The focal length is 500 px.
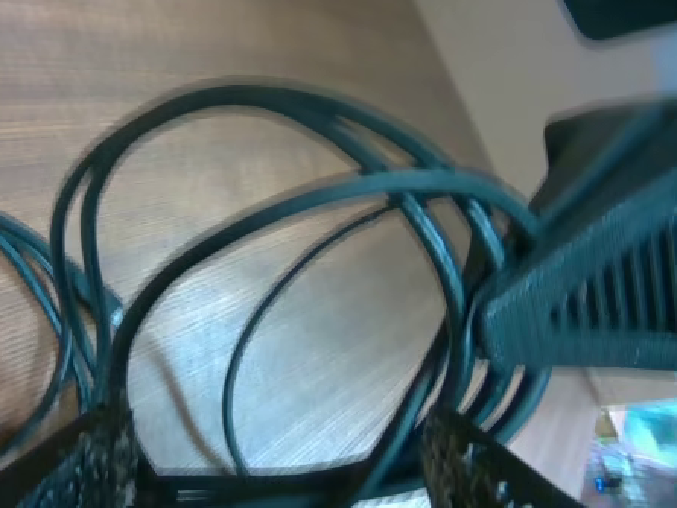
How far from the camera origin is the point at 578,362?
4.54 inches

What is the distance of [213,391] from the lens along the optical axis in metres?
0.284

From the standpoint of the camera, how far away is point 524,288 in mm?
108

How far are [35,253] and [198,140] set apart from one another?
0.145 metres

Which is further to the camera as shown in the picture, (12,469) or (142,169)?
(142,169)

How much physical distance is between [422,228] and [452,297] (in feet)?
0.055

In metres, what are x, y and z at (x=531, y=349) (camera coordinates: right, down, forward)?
(0.041, 0.021, 0.112)

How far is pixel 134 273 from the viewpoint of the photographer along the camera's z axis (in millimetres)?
268

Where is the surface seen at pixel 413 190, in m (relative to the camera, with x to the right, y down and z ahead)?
(0.015, -0.013, 0.104)

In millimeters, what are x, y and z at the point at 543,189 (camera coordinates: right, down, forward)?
(50, -16, 127)

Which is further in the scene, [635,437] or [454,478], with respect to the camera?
[635,437]

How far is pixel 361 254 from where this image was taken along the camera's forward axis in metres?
0.447

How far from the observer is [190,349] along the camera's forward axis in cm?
28.1

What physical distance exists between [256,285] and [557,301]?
9.80 inches

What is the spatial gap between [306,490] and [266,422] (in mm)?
203

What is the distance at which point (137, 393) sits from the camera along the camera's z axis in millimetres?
247

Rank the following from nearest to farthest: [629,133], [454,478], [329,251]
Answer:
[454,478]
[629,133]
[329,251]

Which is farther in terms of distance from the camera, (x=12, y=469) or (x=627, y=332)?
(x=627, y=332)

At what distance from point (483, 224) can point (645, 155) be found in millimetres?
40

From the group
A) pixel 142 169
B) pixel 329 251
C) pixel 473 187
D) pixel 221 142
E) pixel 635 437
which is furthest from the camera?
pixel 635 437

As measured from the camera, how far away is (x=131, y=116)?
300 mm

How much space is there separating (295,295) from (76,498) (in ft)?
0.974

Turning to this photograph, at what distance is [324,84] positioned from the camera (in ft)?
1.633
